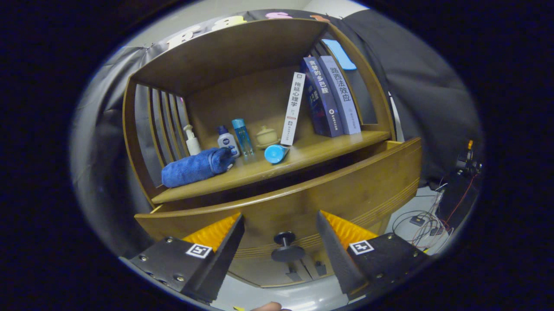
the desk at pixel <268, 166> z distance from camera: 24 cm
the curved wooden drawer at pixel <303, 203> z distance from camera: 15 cm
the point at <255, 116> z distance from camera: 52 cm
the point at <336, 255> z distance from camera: 7 cm
